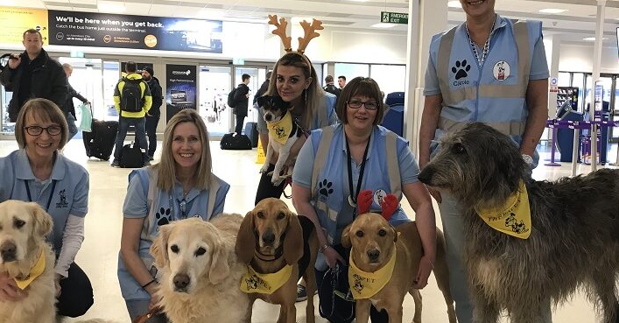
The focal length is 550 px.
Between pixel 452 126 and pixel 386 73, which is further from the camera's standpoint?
pixel 386 73

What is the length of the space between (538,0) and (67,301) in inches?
480

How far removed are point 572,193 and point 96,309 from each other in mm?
2688

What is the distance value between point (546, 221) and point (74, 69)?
1658 centimetres

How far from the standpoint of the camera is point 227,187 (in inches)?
111

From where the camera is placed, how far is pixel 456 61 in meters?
2.55

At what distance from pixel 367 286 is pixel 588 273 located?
905 millimetres

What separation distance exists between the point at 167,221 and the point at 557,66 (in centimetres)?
1847

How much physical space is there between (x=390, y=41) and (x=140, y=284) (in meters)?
15.7

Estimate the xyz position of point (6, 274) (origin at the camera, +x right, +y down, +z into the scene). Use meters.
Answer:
(-1.27, 0.47, 2.25)

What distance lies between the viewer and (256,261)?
94.8 inches

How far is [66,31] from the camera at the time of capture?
45.9 ft

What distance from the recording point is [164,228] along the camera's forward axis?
7.27 feet

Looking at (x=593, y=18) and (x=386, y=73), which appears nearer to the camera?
(x=593, y=18)

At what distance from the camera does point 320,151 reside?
2.86 m

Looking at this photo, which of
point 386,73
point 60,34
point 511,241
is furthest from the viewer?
point 386,73

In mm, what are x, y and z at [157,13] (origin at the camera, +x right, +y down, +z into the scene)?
(-4028, -3911, 14353)

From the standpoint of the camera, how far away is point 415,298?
309 cm

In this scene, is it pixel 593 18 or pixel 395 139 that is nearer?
pixel 395 139

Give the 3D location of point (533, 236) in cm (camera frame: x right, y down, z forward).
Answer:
(85, 29, 211)

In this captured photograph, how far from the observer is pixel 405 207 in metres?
6.54

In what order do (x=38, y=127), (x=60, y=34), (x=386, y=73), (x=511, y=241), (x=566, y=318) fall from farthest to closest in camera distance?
(x=386, y=73), (x=60, y=34), (x=566, y=318), (x=38, y=127), (x=511, y=241)

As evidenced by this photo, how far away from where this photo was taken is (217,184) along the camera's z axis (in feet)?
9.08
